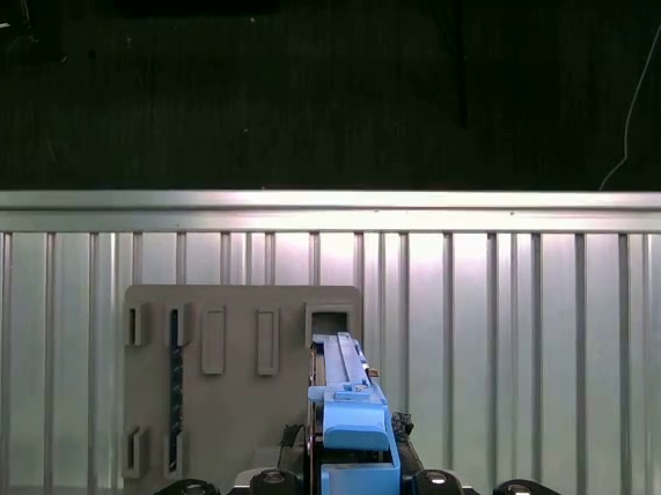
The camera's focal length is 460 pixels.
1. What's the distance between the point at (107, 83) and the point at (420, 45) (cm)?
Somewhere around 86.2cm.
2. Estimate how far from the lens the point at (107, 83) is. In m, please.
Looks like 1.232m.
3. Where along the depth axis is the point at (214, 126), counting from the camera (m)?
About 1.237m.
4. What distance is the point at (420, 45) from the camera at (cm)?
It's roughly 124.9cm from the lens.
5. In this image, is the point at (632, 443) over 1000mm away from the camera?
no
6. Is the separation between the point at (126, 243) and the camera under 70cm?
yes
